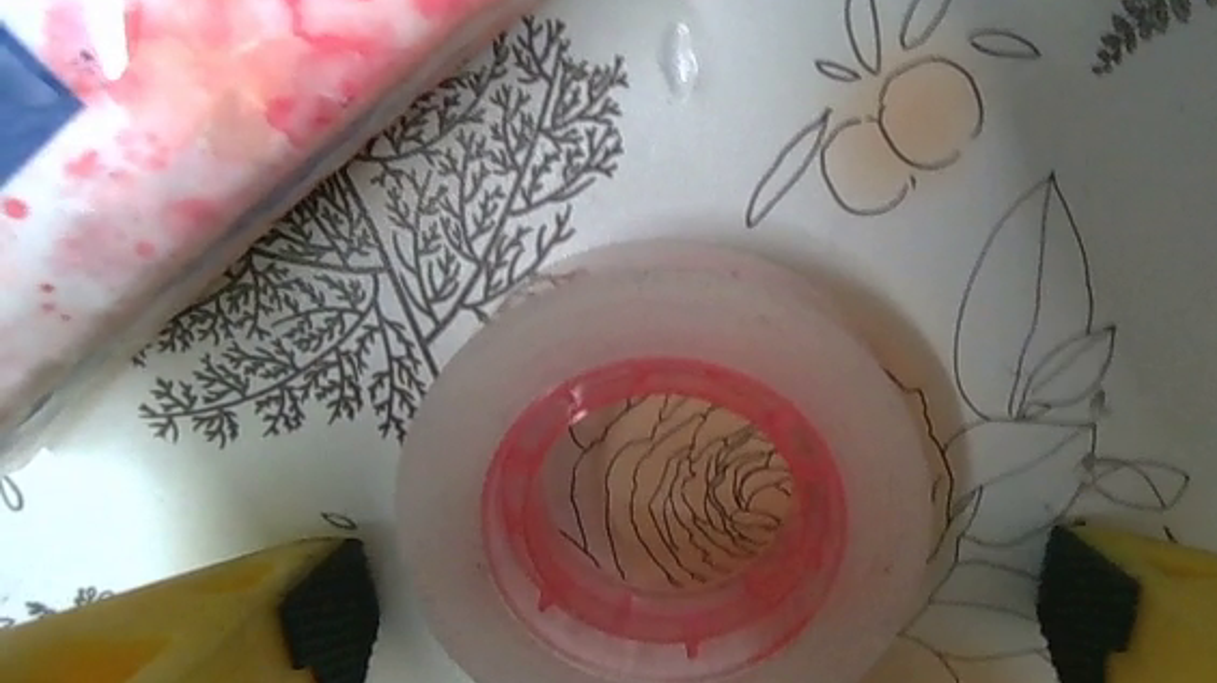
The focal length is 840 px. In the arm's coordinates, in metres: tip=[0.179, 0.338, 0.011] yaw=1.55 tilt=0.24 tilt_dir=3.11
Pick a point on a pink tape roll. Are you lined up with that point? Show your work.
Pink tape roll: pixel (679, 490)
Spot straight below the gripper: (706, 571)
Gap right in the image ≈ -0.003 m
Gap up in the image ≈ 0.010 m
Image right, in the arm's axes = (cos(yaw), sin(yaw)) = (cos(1.55), sin(1.55)) = (0.021, 1.000)
Image up, in the arm's axes = (-sin(yaw), cos(yaw)) = (-1.000, 0.021)
Move = gap right × image right + gap up × image up = -0.003 × (0.021, 1.000) + 0.010 × (-1.000, 0.021) = (-0.010, -0.003) m
Goal = tip + move = (0.179, 0.338) + (-0.010, -0.003) = (0.169, 0.335) m
Distance to move = √((-0.010)² + (-0.003)²) = 0.010 m
Lined up (within 0.02 m)? 0.010 < 0.02, so yes
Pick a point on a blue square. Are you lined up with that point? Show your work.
Blue square: pixel (26, 106)
Spot straight below the gripper: (706, 571)
Gap right in the image ≈ -0.044 m
Gap up in the image ≈ 0.053 m
Image right, in the arm's axes = (cos(yaw), sin(yaw)) = (cos(1.55), sin(1.55)) = (0.021, 1.000)
Image up, in the arm's axes = (-sin(yaw), cos(yaw)) = (-1.000, 0.021)
Move = gap right × image right + gap up × image up = -0.044 × (0.021, 1.000) + 0.053 × (-1.000, 0.021) = (-0.054, -0.043) m
Goal = tip + move = (0.179, 0.338) + (-0.054, -0.043) = (0.125, 0.295) m
Distance to move = √((-0.054)² + (-0.043)²) = 0.069 m
Lined up (within 0.02 m)? 0.069 ≥ 0.02, so no
